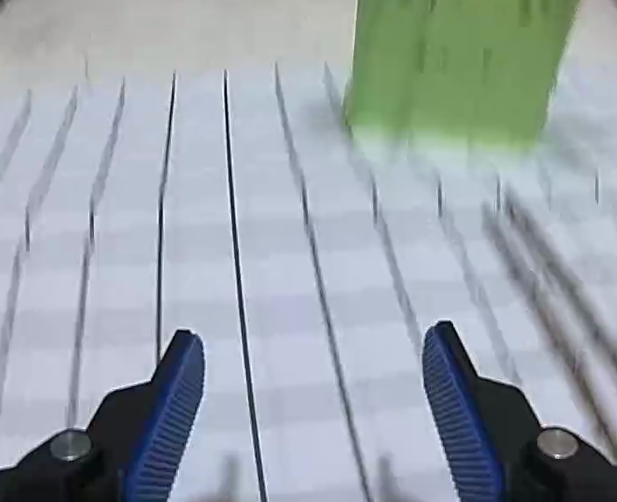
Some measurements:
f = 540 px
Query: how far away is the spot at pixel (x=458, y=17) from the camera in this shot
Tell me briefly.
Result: Around 11.2 in.
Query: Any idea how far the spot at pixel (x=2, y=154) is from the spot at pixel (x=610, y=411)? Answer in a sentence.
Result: I'd say 15.5 in.
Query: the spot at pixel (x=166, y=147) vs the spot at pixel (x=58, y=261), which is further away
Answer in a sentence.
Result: That's the spot at pixel (x=166, y=147).
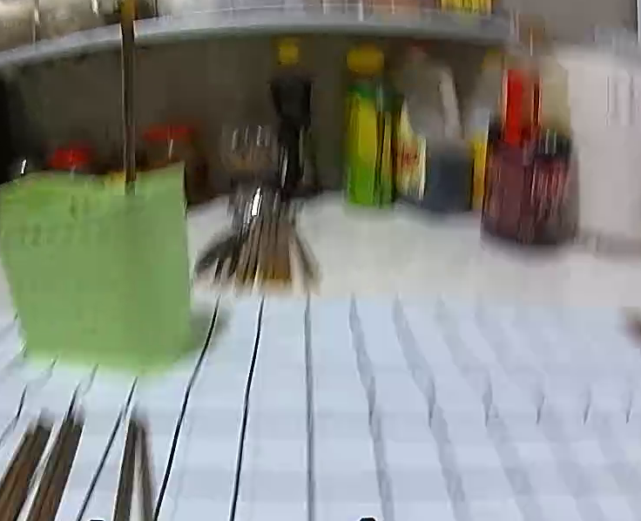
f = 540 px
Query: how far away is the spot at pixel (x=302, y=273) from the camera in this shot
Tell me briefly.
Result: Around 21.8 in.
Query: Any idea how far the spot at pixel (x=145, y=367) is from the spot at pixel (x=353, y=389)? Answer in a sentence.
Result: I'd say 5.8 in.
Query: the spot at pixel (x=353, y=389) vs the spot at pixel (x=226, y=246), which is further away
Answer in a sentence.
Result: That's the spot at pixel (x=226, y=246).
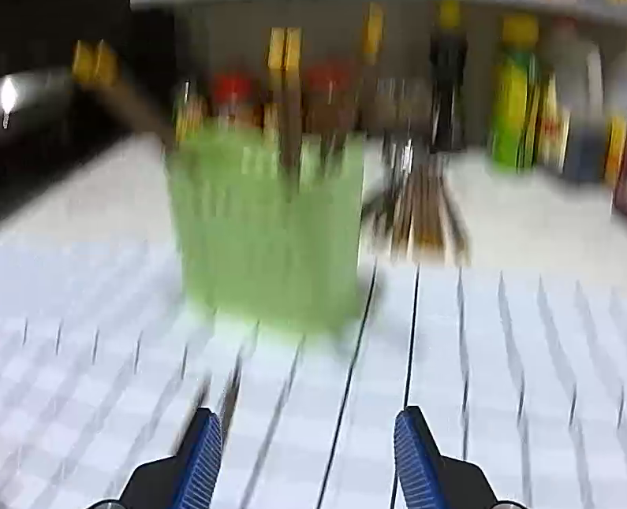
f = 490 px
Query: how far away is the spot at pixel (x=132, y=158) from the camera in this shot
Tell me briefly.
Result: Around 31.3 in.
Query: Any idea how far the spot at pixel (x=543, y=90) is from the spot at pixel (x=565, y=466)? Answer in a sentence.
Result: I'd say 22.8 in.
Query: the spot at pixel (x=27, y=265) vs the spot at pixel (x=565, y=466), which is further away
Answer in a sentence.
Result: That's the spot at pixel (x=27, y=265).
